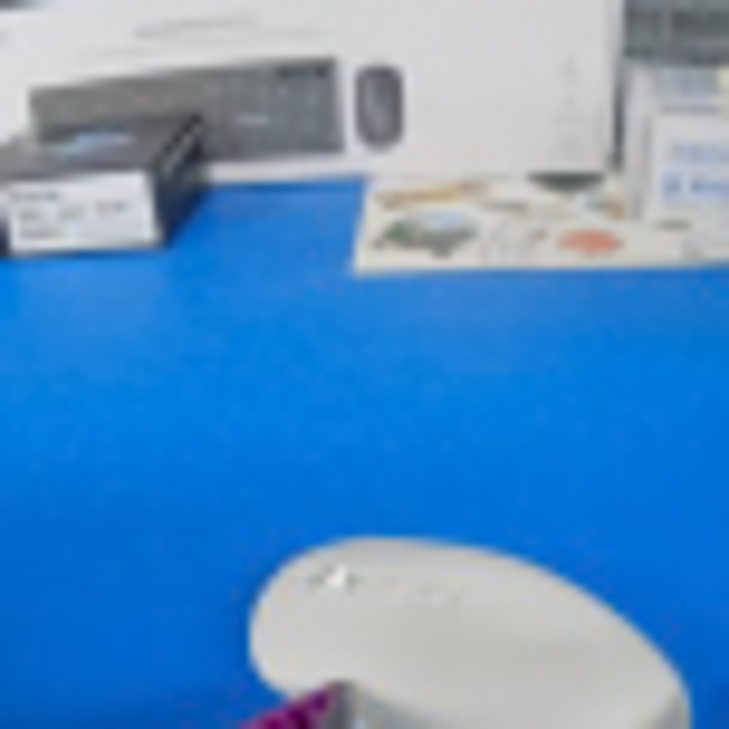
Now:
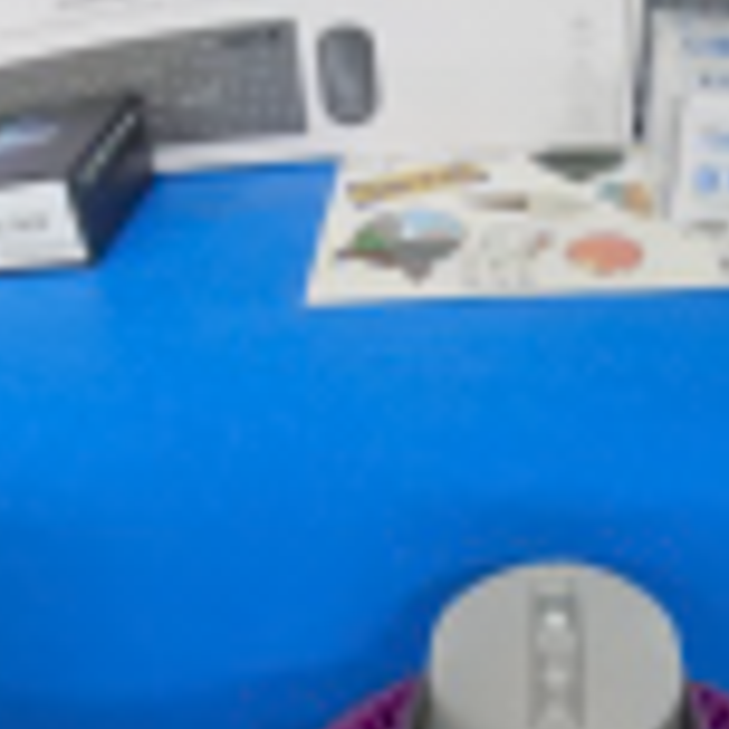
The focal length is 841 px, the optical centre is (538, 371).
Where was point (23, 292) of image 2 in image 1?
[98, 271]
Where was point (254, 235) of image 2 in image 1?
[299, 231]
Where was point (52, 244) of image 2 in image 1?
[130, 227]
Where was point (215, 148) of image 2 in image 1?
[264, 164]
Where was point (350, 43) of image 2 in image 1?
[382, 80]
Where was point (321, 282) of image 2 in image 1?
[362, 258]
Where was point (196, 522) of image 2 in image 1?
[277, 411]
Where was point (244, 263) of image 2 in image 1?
[296, 248]
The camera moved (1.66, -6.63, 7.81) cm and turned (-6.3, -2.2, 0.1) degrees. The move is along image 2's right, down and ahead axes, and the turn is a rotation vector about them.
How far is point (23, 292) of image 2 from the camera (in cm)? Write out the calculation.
In image 1: (98, 271)
Lens distortion: too large to triangulate
Depth by eye ≈ 34.4 cm
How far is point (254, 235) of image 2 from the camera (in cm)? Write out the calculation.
In image 1: (299, 231)
Lens distortion: too large to triangulate
Depth by eye ≈ 37.5 cm
